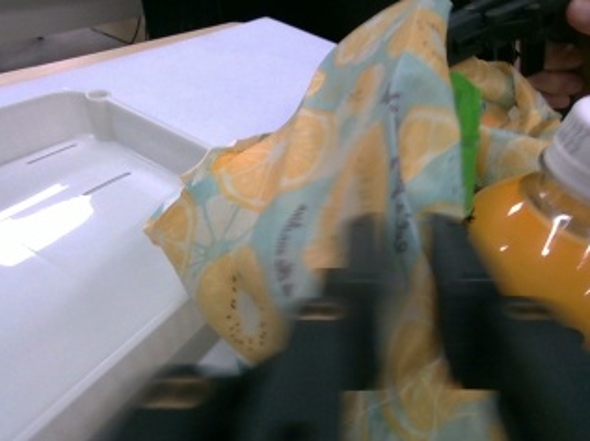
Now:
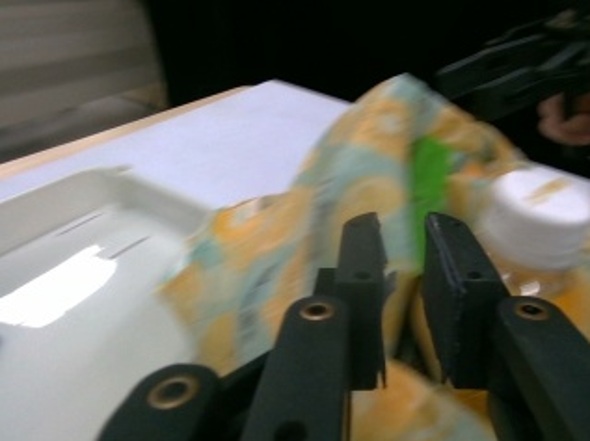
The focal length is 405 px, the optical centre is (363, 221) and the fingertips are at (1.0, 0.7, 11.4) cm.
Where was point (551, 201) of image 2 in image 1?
out of view
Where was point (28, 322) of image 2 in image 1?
out of view
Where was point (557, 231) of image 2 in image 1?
out of view
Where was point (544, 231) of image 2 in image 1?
out of view
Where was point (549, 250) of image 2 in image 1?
out of view
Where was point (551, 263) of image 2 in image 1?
out of view
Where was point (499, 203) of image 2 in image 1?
[573, 134]
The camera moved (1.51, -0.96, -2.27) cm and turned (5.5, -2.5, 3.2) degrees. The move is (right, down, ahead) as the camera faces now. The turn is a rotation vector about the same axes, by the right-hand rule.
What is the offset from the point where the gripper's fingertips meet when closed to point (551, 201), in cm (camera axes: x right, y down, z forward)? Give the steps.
Same point in image 1: out of view, so can't triangulate
Depth by eye ≈ 11.7 cm
Right of the camera = (x - centre x) * depth / focal length = (551 - 363) * 11.7 / 405 = 5.4 cm
Down from the camera = (y - centre y) * depth / focal length = (201 - 221) * 11.7 / 405 = -0.6 cm
Offset = (right, down, depth) - fingertips = (5.4, -0.6, 11.7) - (1.0, 0.7, 11.4) = (4.4, -1.3, 0.3) cm
Between the fingers? maybe
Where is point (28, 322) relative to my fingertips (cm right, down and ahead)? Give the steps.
Same point in image 1: out of view, so can't triangulate
Depth by eye ≈ 24.9 cm
Right of the camera ≈ -20.8 cm
Down from the camera ≈ 6.3 cm
Offset = (right, down, depth) - fingertips = (-20.8, 6.3, 24.9) - (1.0, 0.7, 11.4) = (-21.8, 5.6, 13.5) cm
Between the fingers? no
